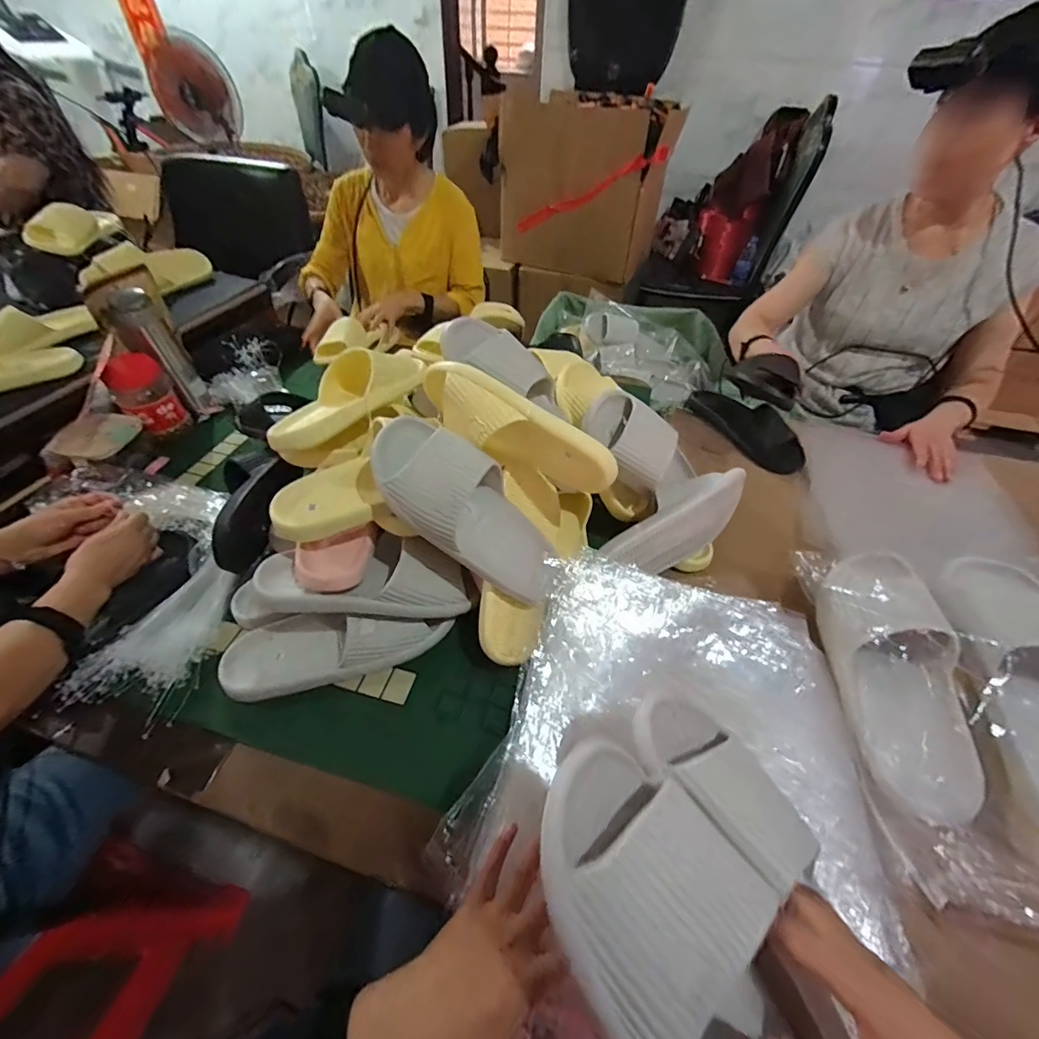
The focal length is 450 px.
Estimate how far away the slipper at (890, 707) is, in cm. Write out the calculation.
Edges: (859, 554), (952, 827)
Physical span across the line of sight: about 31.0 cm
Span in the image = sqrt((952 - 859)^2 + (827 - 554)^2) = 288 px
Depth = focal length * physical span / span in the image = 450 * 31.0 / 288 = 48.4 cm
